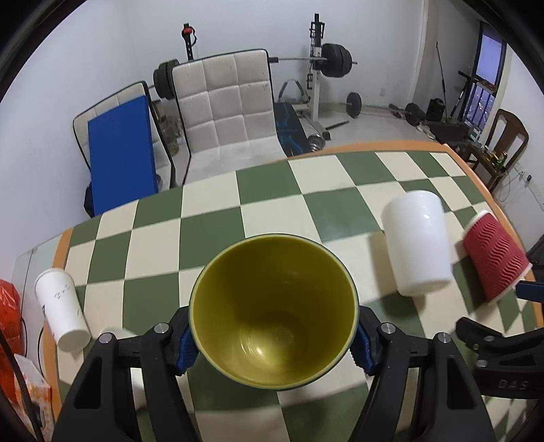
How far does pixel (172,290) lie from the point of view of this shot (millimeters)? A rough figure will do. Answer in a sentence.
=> Relative to the camera, pixel (172,290) sits at a depth of 201 mm.
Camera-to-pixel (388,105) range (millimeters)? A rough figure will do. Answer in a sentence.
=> Seen from the camera, pixel (388,105) lies at a depth of 2031 mm.
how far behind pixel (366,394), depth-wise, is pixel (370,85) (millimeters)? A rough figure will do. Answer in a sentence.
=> The camera's distance to pixel (370,85) is greater than its distance to pixel (366,394) by 1648 mm.
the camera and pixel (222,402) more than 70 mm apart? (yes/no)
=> yes
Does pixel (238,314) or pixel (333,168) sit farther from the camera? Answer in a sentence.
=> Given pixel (238,314) and pixel (333,168), the farther one from the lens is pixel (333,168).
